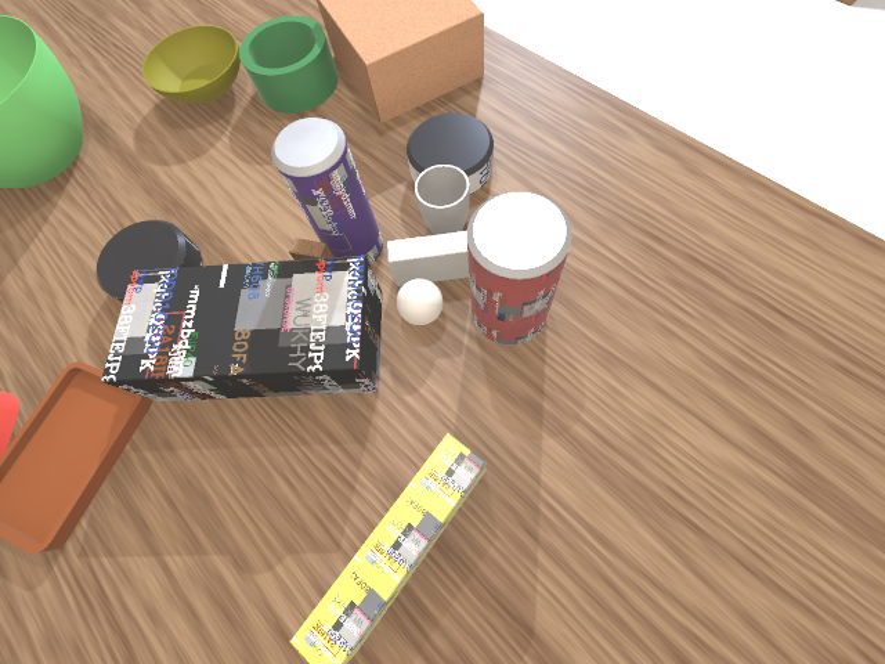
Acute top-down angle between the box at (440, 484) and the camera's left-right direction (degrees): 52
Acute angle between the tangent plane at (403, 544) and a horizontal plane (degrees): 0
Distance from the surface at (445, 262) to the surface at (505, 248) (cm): 11.1
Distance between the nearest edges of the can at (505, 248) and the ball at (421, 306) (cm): 2.4
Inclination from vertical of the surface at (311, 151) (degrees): 90
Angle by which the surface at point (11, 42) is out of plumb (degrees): 9
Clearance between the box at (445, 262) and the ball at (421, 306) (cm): 0.9
